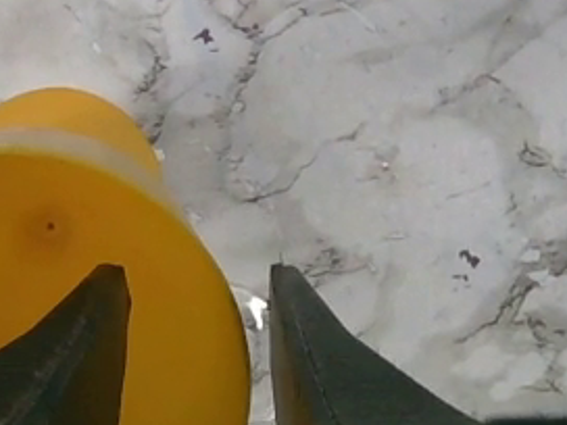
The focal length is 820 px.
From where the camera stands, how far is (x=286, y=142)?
12.03 inches

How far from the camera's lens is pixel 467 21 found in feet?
1.016

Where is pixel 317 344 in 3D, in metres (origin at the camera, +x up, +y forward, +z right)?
(-0.017, 0.104, 0.004)

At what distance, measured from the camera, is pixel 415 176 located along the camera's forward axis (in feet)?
1.048

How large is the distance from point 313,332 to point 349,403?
25mm

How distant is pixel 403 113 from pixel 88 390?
229mm

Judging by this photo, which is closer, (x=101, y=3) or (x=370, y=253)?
(x=101, y=3)

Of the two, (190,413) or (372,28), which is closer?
(190,413)

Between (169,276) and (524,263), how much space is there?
22.9 cm

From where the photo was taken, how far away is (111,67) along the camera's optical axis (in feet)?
0.938

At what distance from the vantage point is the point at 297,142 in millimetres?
306

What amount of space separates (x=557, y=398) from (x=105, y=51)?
23.6 centimetres

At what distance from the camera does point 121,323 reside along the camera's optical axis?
13.2 centimetres

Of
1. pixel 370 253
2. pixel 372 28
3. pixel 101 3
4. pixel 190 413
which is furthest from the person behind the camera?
pixel 370 253

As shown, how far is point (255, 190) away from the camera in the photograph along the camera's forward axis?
307 millimetres

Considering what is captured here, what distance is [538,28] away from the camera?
0.316 m

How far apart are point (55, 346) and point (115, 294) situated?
0.027m

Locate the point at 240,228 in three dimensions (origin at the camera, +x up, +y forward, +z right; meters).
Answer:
(-0.006, 0.310, -0.017)

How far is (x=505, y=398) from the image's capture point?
0.351 meters

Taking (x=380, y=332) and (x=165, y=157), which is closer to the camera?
(x=165, y=157)

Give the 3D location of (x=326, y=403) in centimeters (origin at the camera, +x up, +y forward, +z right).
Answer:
(-2.0, 8.6, 0.4)

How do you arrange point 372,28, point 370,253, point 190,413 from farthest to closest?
point 370,253 > point 372,28 > point 190,413
